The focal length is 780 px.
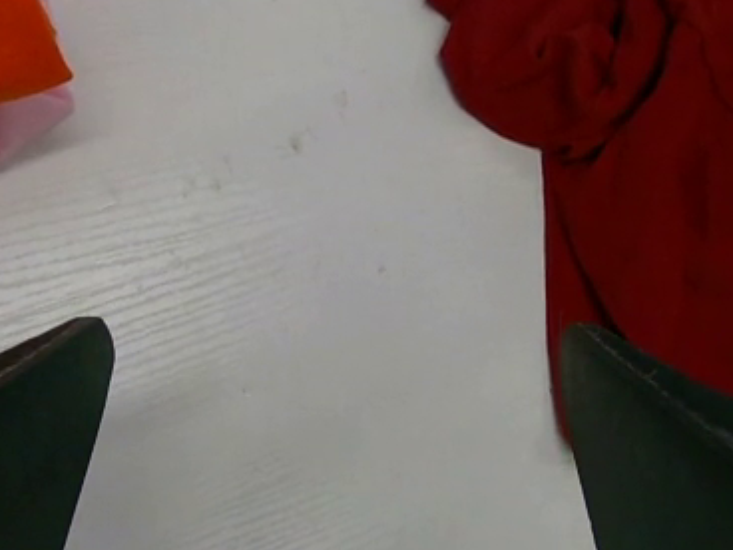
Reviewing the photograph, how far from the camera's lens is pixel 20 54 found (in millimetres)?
223

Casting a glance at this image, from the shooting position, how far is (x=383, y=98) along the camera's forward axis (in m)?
0.336

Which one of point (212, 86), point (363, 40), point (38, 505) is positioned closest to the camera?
point (38, 505)

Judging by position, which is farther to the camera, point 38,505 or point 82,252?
point 82,252

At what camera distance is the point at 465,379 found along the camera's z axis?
13.01 inches

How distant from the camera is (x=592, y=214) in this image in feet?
1.146

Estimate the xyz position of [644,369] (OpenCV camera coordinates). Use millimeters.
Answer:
(41, 14, 117)

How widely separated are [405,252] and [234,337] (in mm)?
80

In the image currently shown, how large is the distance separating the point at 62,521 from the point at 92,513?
160 mm

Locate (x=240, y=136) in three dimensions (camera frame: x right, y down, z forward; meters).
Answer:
(-0.051, -0.056, 0.313)

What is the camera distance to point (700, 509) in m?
0.093

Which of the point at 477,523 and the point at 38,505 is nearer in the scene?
the point at 38,505

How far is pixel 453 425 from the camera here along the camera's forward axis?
1.069 feet

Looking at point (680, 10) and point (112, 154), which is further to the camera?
point (680, 10)

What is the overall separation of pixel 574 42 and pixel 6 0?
22.9cm

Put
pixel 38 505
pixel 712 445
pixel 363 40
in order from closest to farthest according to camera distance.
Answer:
1. pixel 712 445
2. pixel 38 505
3. pixel 363 40

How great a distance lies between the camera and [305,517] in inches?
11.87

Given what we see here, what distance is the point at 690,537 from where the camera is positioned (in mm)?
96

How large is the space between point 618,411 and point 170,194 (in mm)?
221

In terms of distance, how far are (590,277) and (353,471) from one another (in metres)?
0.135

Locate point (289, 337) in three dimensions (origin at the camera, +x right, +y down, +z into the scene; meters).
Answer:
(-0.030, 0.025, 0.309)

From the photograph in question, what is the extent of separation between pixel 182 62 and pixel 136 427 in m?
0.143

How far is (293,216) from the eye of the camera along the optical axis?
316 mm
